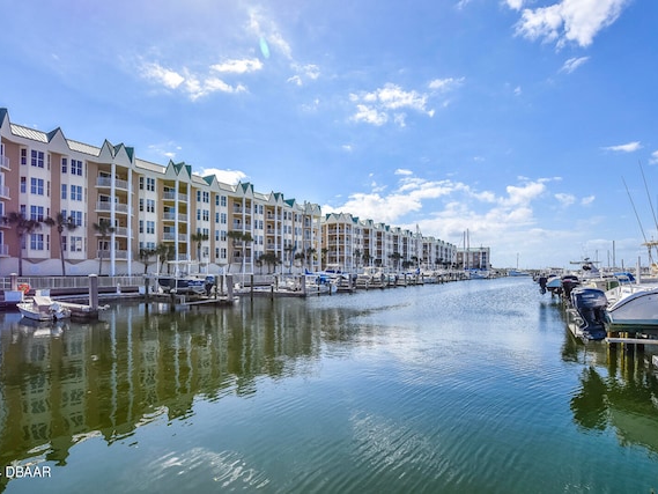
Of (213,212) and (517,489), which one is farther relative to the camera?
(213,212)

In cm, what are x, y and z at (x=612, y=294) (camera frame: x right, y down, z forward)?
(1581, 266, 2215)

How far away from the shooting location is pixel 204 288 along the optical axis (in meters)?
39.8

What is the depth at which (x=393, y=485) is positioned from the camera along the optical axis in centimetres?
704

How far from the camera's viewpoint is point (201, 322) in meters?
27.8

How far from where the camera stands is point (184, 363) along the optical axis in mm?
15880

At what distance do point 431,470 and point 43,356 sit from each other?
17037 millimetres

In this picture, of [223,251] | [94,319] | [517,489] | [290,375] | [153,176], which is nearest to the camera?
[517,489]

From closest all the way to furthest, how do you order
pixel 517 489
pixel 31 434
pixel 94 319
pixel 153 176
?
pixel 517 489 < pixel 31 434 < pixel 94 319 < pixel 153 176

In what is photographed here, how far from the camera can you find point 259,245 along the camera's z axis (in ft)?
238

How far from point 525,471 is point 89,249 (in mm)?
50799

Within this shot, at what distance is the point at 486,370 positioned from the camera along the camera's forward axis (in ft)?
48.6

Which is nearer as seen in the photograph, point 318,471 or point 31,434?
point 318,471

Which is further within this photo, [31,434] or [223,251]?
[223,251]

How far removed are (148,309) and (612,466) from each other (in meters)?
33.4

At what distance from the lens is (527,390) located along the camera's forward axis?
1249 cm

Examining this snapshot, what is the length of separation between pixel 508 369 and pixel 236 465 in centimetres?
1127

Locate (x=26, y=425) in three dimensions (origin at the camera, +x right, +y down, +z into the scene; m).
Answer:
(-7.41, 4.36, 9.72)

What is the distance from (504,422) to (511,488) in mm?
3084

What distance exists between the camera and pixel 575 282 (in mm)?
38627

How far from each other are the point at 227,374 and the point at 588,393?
11.9 meters

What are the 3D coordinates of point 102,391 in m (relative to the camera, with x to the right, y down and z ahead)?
(-7.03, 4.49, 12.32)

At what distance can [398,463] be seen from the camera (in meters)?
7.80
